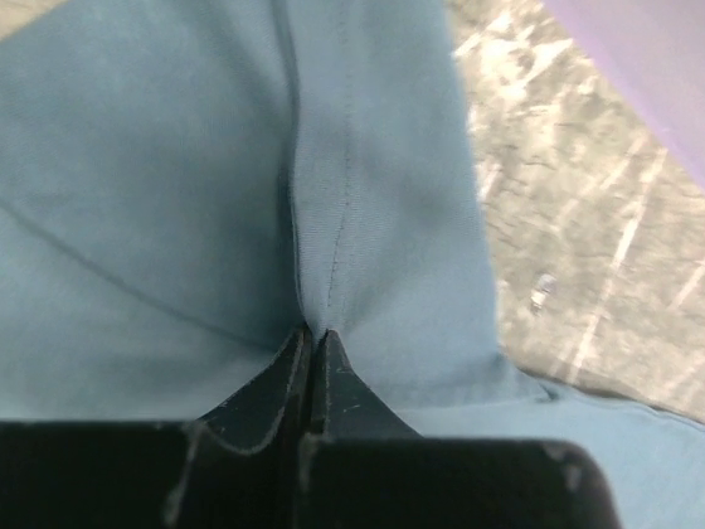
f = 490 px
Operator: The point at (35, 124) is less than 20 centimetres from camera, true? Yes or no?
Robot: yes
Operator: Along the camera's optical axis, how much farther is the point at (630, 325) than the point at (291, 353), in centimetres? Reply in plain English.
Robot: Behind the point at (291, 353), at a greater camera distance, sits the point at (630, 325), by 14.3 centimetres.
Operator: Depth to the point at (49, 367), please. In centimetres, please. Reply in plain English.
Robot: From the lens, the point at (49, 367) is about 13.3 centimetres away.
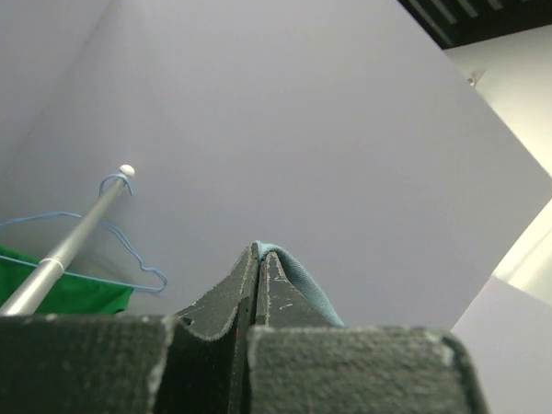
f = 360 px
Operator: The point at (546, 285) is less than 40 centimetres from camera, true? Yes or no?
Robot: no
Operator: Depth to the point at (223, 50), please. In centimetres, please. Reply in plain English.
Robot: From the lens, the point at (223, 50) is about 72.5 centimetres away.
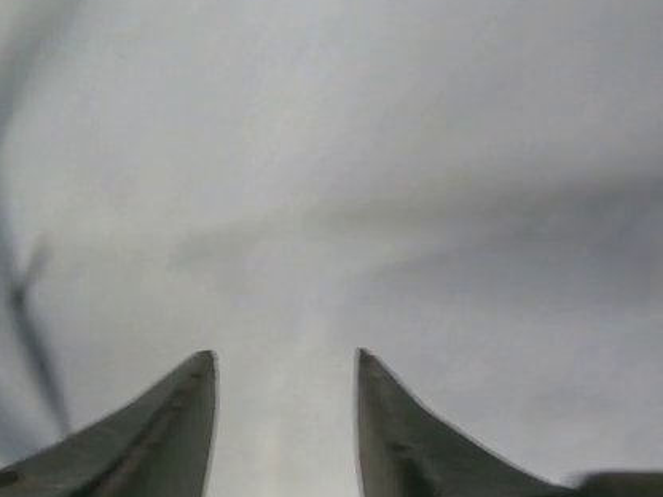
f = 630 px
Operator: The point at (517, 158) is less than 36 centimetres from camera, true? Yes or no?
Robot: yes
Operator: Depth to the point at (204, 220), please. In centimetres, please. Reply in plain English.
Robot: From the lens, the point at (204, 220) is about 20.8 centimetres away.
